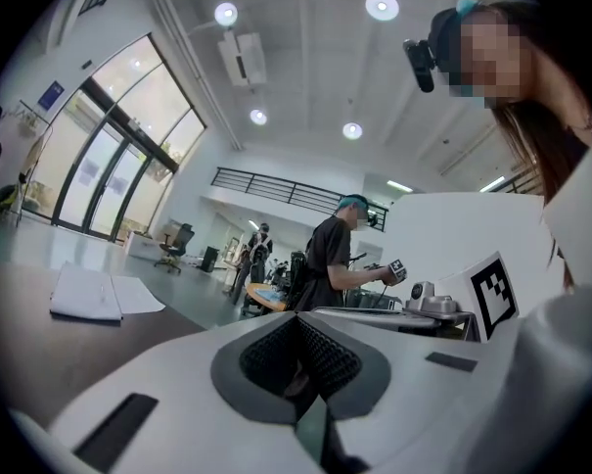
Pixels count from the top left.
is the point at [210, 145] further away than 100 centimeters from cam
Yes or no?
yes
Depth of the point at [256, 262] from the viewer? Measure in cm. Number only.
215
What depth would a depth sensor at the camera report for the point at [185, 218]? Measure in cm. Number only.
304
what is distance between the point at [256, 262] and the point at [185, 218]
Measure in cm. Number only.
238
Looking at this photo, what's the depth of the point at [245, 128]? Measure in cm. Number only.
358
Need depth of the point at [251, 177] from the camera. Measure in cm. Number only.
349
